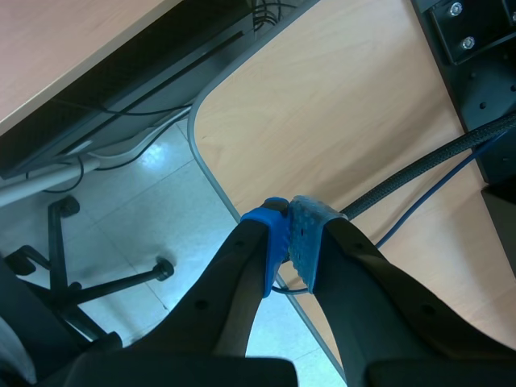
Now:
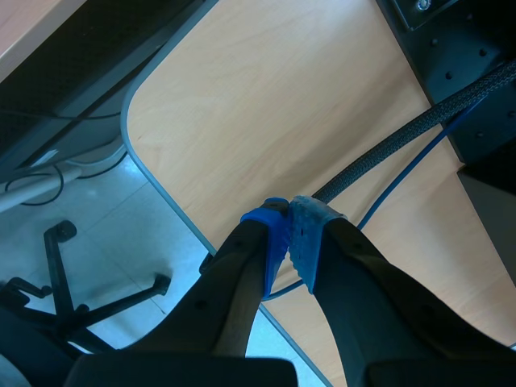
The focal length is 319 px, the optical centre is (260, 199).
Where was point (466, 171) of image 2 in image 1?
[489, 190]
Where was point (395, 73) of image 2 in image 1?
[435, 100]
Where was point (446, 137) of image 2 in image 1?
[474, 159]
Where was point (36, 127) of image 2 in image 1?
[85, 119]
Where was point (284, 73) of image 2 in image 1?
[339, 92]
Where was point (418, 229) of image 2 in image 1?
[441, 239]
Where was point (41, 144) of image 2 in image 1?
[82, 135]
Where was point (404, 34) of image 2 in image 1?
[447, 66]
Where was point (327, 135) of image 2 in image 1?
[370, 149]
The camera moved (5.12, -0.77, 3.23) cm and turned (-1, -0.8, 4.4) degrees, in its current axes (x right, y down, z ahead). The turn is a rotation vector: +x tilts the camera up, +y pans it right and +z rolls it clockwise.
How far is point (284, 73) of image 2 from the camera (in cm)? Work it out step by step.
Same point in image 1: (339, 92)
Lens distortion: small
Corrected for the turn = (339, 92) rotated by (1, 0.8, -4.4) degrees = (335, 79)
Parallax in x = 335 − 284 = 51 px
Pixels from centre = 335 − 260 = 75 px
Depth = (focal length × move right − pixels from centre × move ahead) / parallax = (319 × 5.12 − 75 × 3.23) / 51 = (1633.28 − 242.25) / 51 = 1391.03 / 51 = 27.3 cm
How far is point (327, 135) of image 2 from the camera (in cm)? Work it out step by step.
Same point in image 1: (370, 149)
Lens distortion: small
Corrected for the turn = (370, 149) rotated by (1, 0.8, -4.4) degrees = (371, 134)
Parallax in x = 371 − 327 = 44 px
Pixels from centre = 371 − 260 = 111 px
Depth = (focal length × move right − pixels from centre × move ahead) / parallax = (319 × 5.12 − 111 × 3.23) / 44 = (1633.28 − 358.53) / 44 = 1274.75 / 44 = 29.0 cm
